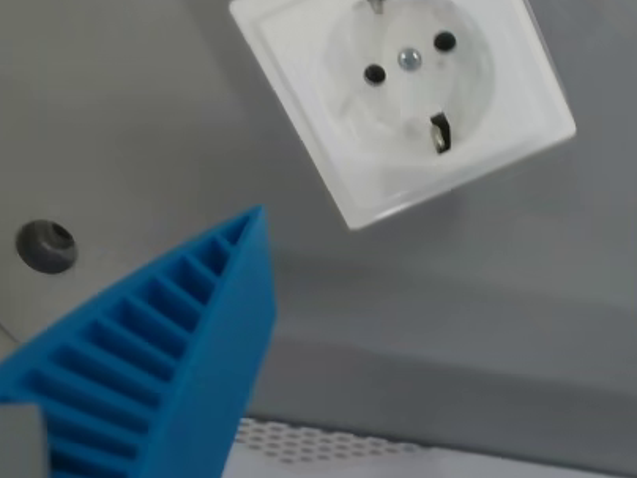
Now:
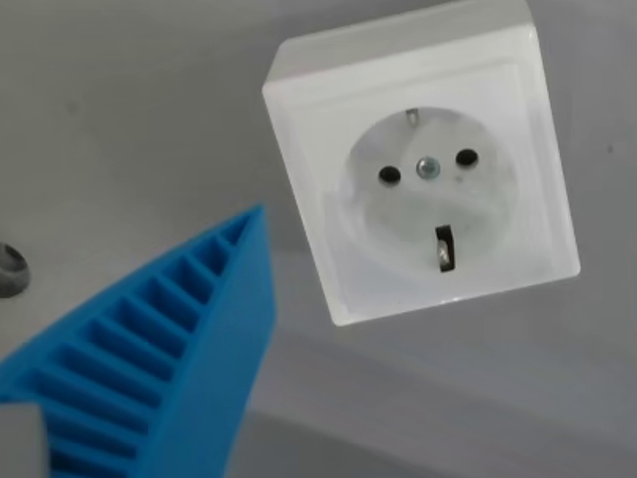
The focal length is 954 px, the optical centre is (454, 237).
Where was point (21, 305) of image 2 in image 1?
[69, 279]
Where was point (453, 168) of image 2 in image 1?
[433, 53]
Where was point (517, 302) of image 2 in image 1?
[537, 187]
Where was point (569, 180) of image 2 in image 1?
[562, 53]
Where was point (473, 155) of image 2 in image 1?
[450, 37]
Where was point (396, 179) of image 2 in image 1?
[382, 76]
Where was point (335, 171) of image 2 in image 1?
[314, 75]
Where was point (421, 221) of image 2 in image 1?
[414, 114]
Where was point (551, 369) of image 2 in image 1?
[585, 248]
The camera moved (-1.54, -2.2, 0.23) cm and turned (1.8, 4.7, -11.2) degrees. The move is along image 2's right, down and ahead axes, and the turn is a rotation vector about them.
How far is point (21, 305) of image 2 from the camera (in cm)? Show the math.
Match in image 1: (69, 279)
Lens distortion: small
Corrected for the turn = (69, 279) rotated by (-1.8, -4.7, 11.2) degrees = (-29, 225)
Shift in y = 225 - 305 = -80 px
Pixels from centre = 225 - 237 = -12 px
Depth = (focal length * move down - pixels from centre * move ahead) / shift = (954 * (-2.2) - (-12) * 0.23) / (-80) = (-2098.8 - (-2.76)) / (-80) = -2096.04 / (-80) = 26.2 cm
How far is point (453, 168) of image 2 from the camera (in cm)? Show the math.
Match in image 1: (433, 53)
Lens distortion: small
Corrected for the turn = (433, 53) rotated by (-1.8, -4.7, 11.2) degrees = (388, 75)
Shift in y = 75 - 168 = -93 px
Pixels from centre = 75 - 237 = -162 px
Depth = (focal length * move down - pixels from centre * move ahead) / shift = (954 * (-2.2) - (-162) * 0.23) / (-93) = (-2098.8 - (-37.26)) / (-93) = -2061.54 / (-93) = 22.2 cm
